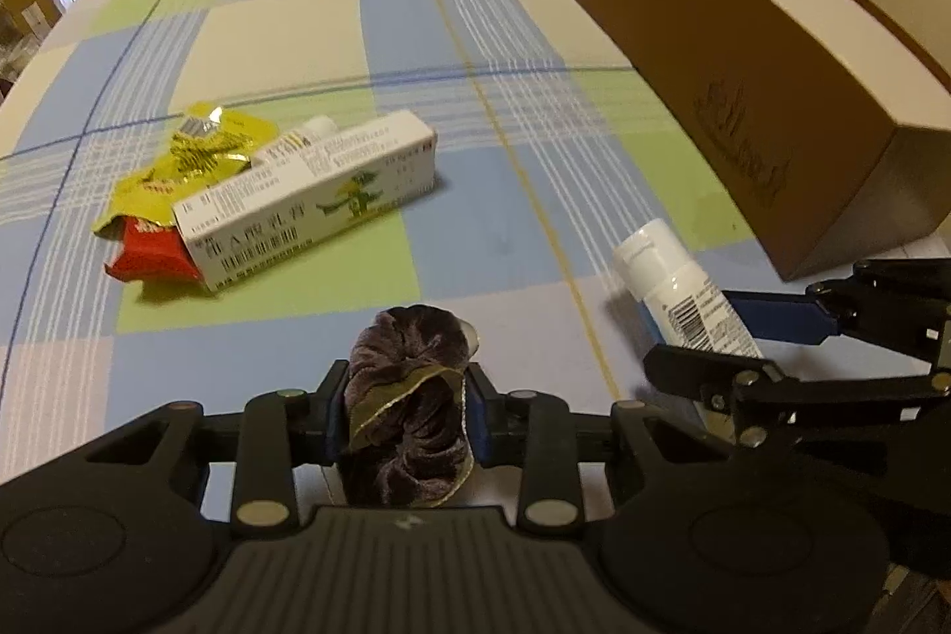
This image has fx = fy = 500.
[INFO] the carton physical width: 0.042m
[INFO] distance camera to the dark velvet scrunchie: 0.129m
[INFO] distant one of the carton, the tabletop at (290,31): the tabletop
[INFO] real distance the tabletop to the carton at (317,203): 0.222m
